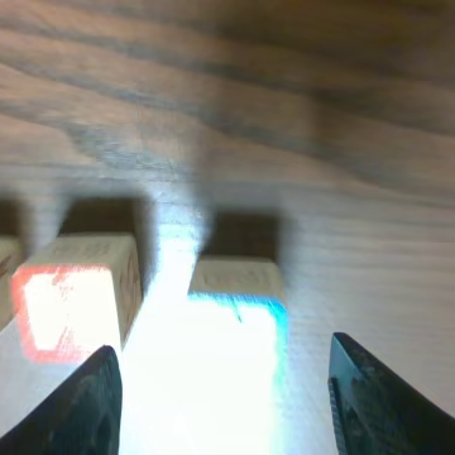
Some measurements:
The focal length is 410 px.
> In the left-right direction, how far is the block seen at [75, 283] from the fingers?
left by 40 mm
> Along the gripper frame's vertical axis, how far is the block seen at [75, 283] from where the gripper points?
up by 7 mm
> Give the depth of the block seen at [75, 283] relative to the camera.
119 mm
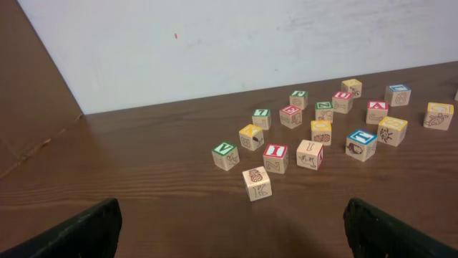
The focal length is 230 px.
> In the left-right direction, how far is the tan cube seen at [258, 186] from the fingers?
right by 36 mm
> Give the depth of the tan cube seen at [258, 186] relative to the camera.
294 mm
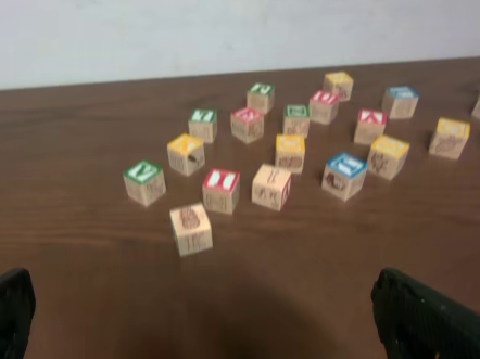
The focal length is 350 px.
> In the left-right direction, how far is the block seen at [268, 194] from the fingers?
right by 65 mm
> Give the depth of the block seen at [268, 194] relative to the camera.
335 mm
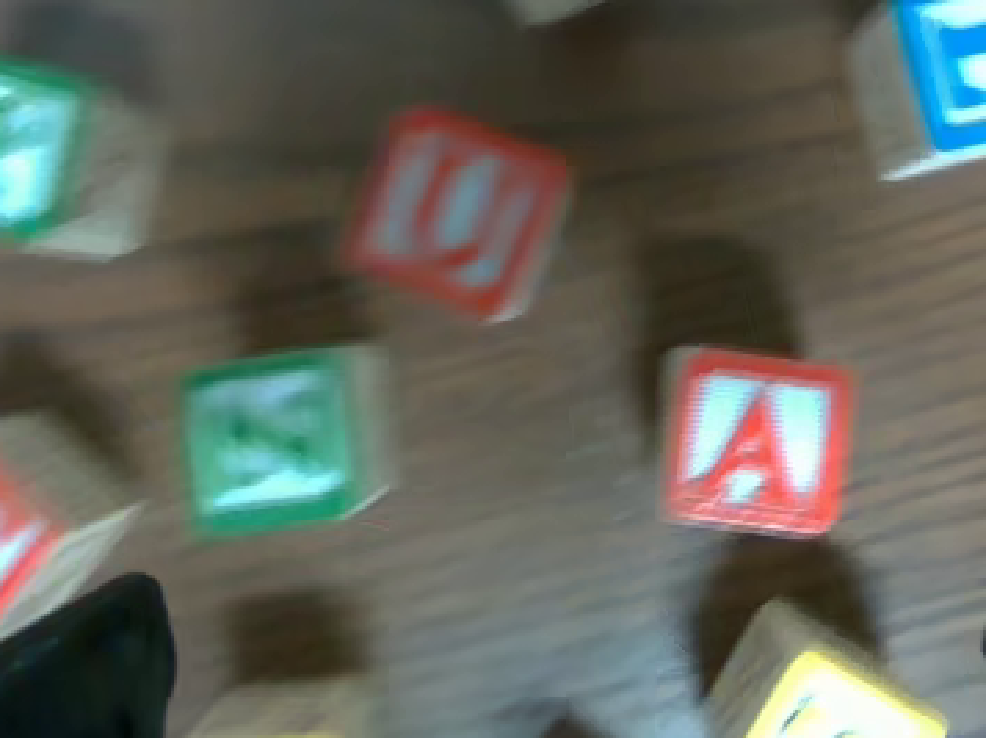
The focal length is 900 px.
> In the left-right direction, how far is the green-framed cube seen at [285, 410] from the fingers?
left by 50 mm
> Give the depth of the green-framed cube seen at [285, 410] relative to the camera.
157 mm
